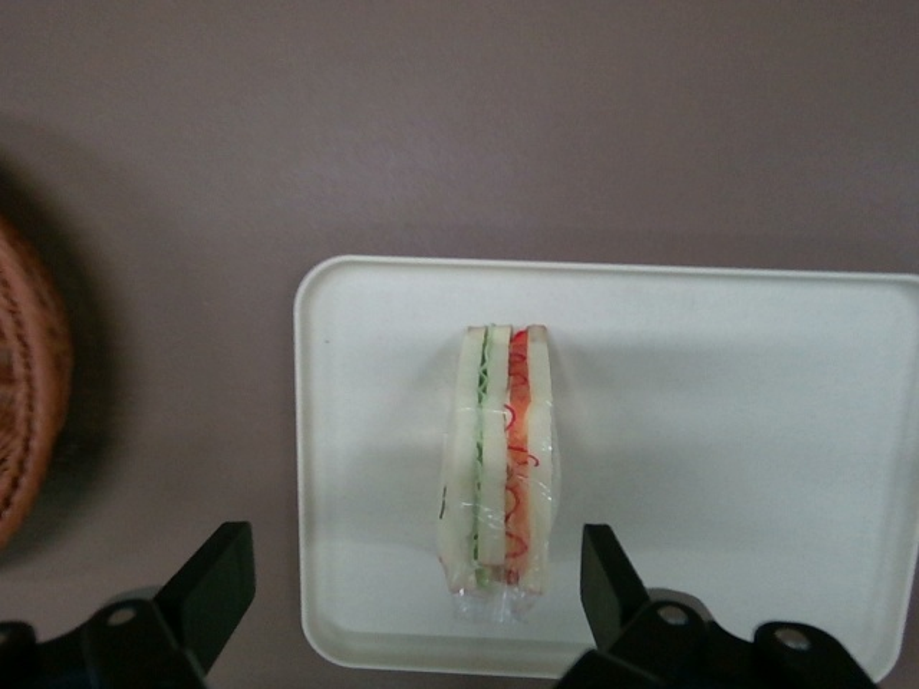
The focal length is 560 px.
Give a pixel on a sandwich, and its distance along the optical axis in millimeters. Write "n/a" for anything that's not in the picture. <498, 465>, 269 mm
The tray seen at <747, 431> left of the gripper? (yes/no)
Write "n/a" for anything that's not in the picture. No.
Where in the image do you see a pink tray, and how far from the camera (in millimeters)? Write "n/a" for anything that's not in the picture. n/a
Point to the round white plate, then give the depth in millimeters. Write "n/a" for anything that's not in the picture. n/a
